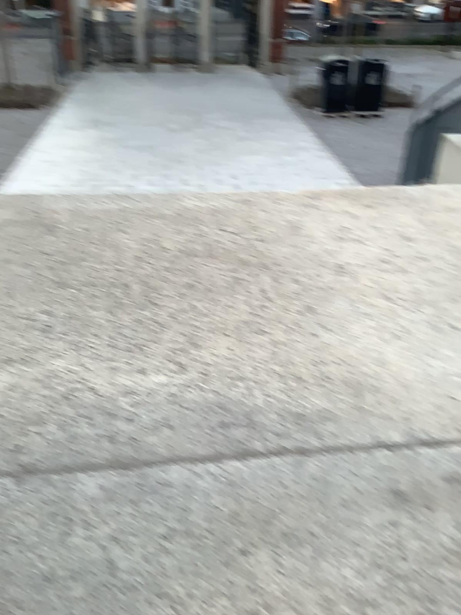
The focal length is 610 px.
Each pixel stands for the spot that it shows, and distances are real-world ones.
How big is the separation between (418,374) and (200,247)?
1.43 meters

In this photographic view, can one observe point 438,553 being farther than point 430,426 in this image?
No

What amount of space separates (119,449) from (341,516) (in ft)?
2.38

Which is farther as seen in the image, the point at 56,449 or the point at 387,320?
the point at 387,320

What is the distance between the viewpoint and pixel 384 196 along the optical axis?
13.0ft

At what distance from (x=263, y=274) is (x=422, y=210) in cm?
133

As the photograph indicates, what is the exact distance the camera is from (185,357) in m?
2.41

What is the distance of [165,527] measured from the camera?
173 centimetres

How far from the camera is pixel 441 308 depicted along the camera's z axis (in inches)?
108

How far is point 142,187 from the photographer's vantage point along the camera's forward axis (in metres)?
4.00

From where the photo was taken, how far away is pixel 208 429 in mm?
2062

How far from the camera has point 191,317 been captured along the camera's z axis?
2.67 metres

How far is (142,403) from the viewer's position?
217 cm

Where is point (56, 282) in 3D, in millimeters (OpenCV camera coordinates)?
(-830, -119, 2925)

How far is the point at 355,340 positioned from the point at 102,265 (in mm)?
1340

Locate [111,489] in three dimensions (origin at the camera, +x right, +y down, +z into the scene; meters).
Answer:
(-0.36, 0.54, 1.84)

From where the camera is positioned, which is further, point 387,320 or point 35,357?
point 387,320

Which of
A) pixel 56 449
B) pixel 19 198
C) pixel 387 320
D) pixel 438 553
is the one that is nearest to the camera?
pixel 438 553

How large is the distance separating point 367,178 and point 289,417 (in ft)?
8.93

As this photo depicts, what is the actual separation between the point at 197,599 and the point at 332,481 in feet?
1.81

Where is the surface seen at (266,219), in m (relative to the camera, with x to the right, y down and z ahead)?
(0.21, -0.53, 3.63)

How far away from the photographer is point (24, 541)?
66.2 inches

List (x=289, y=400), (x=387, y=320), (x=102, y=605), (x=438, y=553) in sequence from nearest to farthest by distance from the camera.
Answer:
(x=102, y=605) → (x=438, y=553) → (x=289, y=400) → (x=387, y=320)
